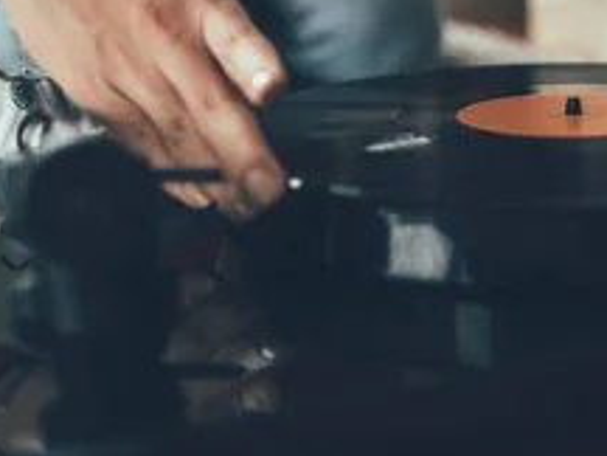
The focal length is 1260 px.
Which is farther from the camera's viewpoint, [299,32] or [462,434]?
[299,32]

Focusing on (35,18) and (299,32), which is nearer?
(35,18)

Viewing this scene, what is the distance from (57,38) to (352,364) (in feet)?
0.84

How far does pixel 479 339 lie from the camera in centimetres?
42

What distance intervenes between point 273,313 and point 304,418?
91 mm

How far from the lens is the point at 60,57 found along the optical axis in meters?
0.59

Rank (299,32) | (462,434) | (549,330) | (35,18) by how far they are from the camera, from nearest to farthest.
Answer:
(549,330) → (462,434) → (35,18) → (299,32)

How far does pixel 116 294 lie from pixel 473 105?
0.25 m

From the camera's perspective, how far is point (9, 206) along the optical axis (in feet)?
1.44

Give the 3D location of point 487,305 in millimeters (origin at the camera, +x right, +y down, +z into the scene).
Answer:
(65, 27, 443)

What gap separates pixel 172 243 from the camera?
20.6 inches

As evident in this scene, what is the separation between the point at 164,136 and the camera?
1.78 ft

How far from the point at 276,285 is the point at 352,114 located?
0.14 m

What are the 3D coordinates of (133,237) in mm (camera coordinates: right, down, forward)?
(-57, 4, 437)

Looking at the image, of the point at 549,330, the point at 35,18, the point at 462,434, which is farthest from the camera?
the point at 35,18

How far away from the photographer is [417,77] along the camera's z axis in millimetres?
688

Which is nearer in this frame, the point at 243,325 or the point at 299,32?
the point at 243,325

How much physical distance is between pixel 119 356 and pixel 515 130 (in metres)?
0.22

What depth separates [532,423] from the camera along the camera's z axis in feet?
1.63

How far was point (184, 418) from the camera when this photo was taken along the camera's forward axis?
0.38 meters

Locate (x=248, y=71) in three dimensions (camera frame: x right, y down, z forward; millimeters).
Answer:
(-20, -60, 497)

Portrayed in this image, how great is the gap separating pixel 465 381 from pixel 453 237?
0.07 m

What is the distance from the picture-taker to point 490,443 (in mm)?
494
